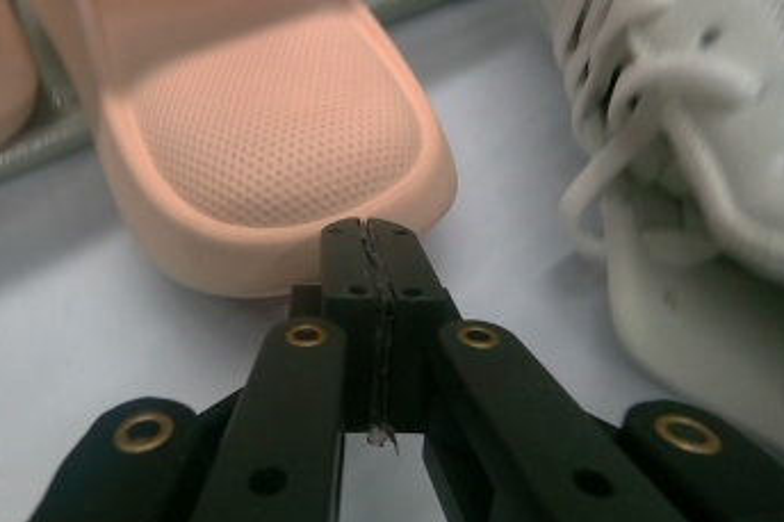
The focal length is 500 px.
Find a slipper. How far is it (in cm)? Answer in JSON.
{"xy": [267, 135], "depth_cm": 12.7}
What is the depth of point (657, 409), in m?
0.064
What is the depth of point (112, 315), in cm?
13.8
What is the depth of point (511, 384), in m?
0.067
